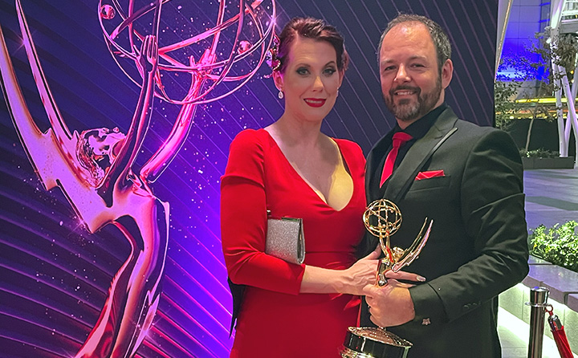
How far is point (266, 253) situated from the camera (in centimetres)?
197

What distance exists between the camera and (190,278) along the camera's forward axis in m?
3.06

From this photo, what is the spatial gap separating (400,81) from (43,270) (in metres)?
2.21

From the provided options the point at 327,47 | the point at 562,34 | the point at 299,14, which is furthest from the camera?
the point at 562,34

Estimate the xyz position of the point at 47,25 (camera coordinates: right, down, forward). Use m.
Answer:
(-1.18, -0.75, 2.88)

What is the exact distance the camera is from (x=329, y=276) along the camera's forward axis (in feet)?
6.24

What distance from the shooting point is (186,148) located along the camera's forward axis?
300 centimetres

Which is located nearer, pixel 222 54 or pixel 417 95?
pixel 417 95

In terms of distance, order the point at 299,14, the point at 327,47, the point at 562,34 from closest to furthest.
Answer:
1. the point at 327,47
2. the point at 299,14
3. the point at 562,34

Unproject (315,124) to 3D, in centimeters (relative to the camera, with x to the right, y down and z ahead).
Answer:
(10, -20, 219)

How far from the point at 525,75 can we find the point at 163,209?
15.5 m

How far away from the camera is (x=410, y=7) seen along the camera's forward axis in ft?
9.59

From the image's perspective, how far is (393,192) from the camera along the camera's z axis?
161cm

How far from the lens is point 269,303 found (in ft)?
6.80

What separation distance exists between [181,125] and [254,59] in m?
0.50

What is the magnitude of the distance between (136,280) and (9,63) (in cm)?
125

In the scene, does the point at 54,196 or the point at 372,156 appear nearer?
the point at 372,156

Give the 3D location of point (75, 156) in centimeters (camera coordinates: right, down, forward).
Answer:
(-107, -12, 297)

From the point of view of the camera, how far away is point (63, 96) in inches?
115

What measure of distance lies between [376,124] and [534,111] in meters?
16.8

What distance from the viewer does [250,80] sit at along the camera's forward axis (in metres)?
3.00

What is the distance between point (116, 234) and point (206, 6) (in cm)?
124
